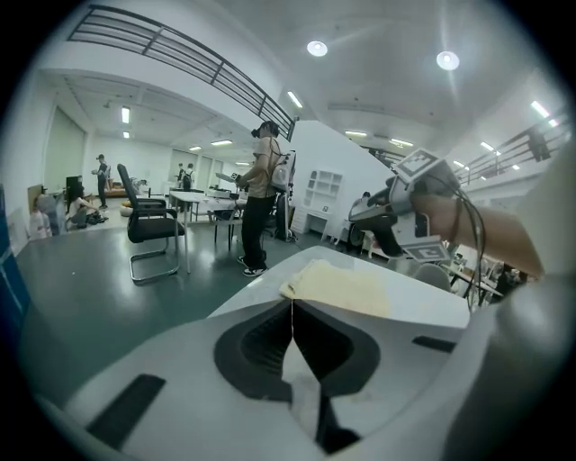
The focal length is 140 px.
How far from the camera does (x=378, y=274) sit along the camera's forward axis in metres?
0.501

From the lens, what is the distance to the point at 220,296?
104.1 cm

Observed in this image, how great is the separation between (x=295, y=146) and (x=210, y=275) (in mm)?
4370

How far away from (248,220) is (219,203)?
32.6cm

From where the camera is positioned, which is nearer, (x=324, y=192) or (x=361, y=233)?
(x=361, y=233)

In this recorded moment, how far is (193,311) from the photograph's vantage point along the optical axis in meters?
0.808

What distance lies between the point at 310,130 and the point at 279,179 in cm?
381.2

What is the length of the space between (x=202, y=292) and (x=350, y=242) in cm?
311.2

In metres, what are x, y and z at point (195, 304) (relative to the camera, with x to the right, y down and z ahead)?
(-0.744, 0.585, 0.869)

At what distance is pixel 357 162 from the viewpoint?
3281 millimetres

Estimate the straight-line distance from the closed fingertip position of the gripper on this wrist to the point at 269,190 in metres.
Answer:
1.252

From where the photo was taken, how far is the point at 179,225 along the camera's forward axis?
112.4 centimetres

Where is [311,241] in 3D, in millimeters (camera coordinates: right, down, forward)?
(536, 263, 3261)

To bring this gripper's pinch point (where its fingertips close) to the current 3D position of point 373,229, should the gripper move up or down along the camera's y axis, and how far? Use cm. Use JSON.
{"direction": "up", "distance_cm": 5.7}

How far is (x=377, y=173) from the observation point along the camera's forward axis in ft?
10.183

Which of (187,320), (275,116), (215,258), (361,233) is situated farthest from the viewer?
(275,116)

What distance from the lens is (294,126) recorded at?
156.18 inches

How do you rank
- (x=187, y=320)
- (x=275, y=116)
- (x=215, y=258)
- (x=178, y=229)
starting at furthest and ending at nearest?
(x=275, y=116)
(x=215, y=258)
(x=178, y=229)
(x=187, y=320)

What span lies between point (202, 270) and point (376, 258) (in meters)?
3.718

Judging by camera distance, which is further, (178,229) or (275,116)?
(275,116)

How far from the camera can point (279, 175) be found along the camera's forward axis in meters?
1.194

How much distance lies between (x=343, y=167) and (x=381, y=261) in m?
2.720

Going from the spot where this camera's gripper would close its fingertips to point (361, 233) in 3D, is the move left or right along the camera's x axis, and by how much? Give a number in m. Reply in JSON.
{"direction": "right", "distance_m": 1.596}

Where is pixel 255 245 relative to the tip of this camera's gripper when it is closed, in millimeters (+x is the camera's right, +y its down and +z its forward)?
(-375, 100, 1298)

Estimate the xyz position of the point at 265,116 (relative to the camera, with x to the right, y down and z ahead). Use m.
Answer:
(-0.682, -3.276, 3.171)

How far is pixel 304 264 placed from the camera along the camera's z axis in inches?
17.70
